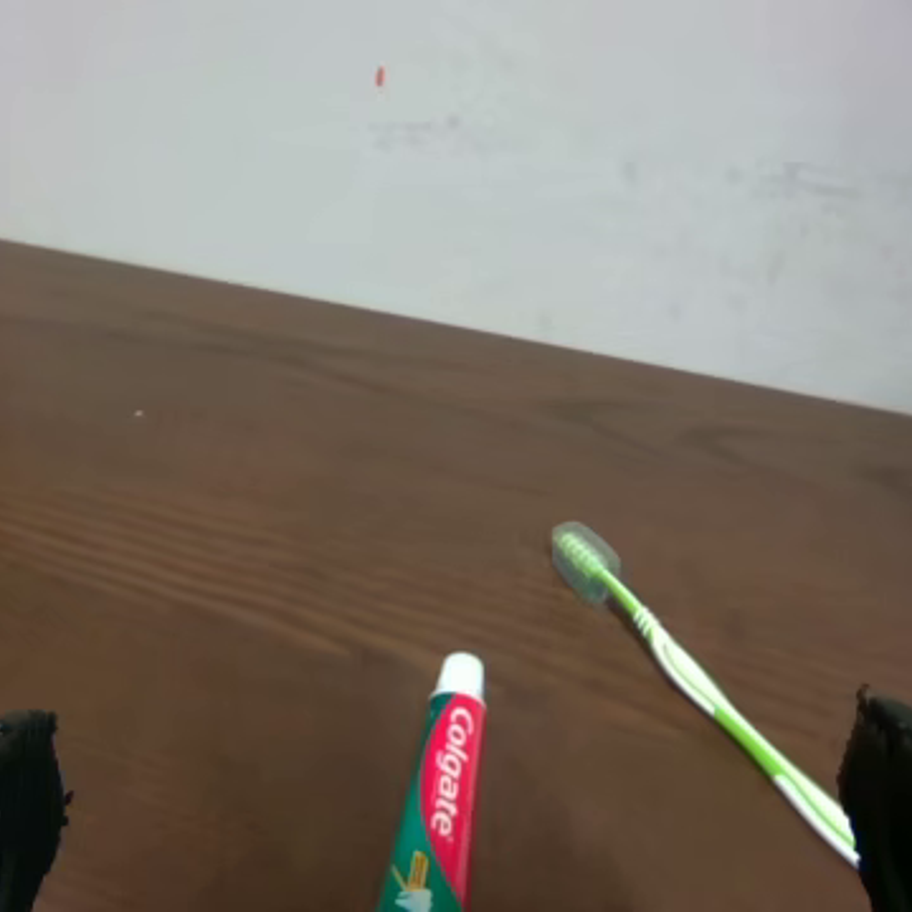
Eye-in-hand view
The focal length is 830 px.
Query: Annotating this image, I draw a line starting at the gripper and ending at the green toothbrush near (586, 558). Does it head left or right?
Result: right
Query: If I'm looking into the lens and want the green toothbrush near (586, 558) moved next to the red-and-green toothpaste tube near (426, 875), do I move it to my right or left?
Result: right
